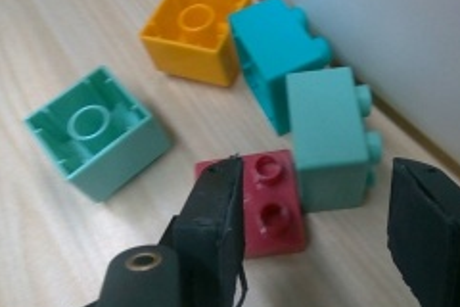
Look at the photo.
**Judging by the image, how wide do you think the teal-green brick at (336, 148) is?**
2.3 cm.

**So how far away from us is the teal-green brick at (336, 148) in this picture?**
11.0 cm.

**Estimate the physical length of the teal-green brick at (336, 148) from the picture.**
4.2 cm.

